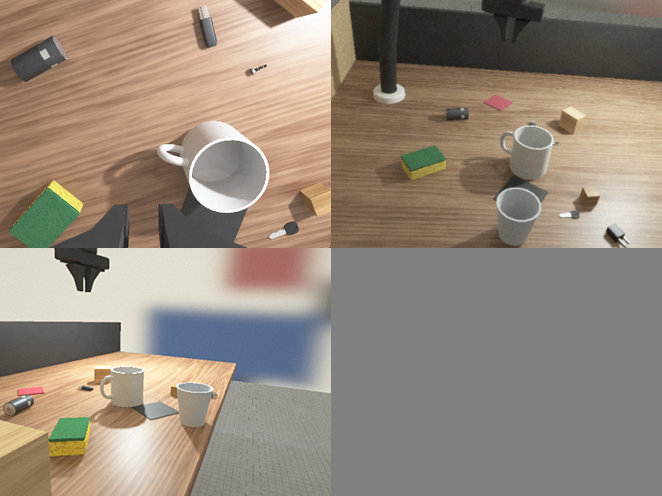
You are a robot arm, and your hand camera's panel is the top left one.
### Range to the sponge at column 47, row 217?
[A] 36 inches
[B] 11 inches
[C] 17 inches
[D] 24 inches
[C]

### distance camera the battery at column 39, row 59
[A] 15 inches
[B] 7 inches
[A]

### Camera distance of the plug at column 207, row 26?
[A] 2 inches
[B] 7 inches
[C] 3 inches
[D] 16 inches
[D]

